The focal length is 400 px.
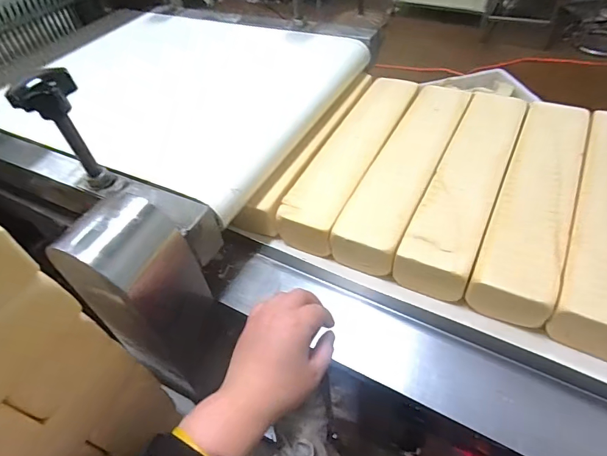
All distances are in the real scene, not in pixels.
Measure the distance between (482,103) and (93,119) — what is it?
730 millimetres

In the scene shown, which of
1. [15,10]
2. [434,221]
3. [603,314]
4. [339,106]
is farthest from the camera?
[15,10]

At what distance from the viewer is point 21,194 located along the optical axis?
66.3 centimetres

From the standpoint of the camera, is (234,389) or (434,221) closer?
(234,389)

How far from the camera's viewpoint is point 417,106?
61.7cm

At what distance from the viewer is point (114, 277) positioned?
342 mm

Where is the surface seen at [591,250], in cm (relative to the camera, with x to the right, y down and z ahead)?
(29.5, 2.3, 40.9)

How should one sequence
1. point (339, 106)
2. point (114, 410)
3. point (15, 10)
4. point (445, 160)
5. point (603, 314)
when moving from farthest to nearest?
point (15, 10)
point (339, 106)
point (445, 160)
point (114, 410)
point (603, 314)

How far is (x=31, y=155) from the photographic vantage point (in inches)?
20.56

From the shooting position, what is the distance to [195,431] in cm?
30.4

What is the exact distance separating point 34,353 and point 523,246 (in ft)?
1.466

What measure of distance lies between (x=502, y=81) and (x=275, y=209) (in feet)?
5.355

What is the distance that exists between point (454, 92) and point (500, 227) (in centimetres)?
29.5

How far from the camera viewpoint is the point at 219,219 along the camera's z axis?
0.444 meters

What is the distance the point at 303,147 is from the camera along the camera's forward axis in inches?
22.20

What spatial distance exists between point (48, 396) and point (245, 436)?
0.516ft

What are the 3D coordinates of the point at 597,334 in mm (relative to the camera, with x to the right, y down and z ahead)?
(274, 99, 372)

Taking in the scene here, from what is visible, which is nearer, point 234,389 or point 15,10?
point 234,389

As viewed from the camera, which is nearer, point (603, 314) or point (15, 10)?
point (603, 314)

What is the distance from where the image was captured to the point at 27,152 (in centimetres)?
52.8

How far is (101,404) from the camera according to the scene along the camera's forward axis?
0.367m

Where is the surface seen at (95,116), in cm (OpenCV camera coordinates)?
(-42.4, -22.8, 81.4)

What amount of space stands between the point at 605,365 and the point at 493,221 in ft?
0.553
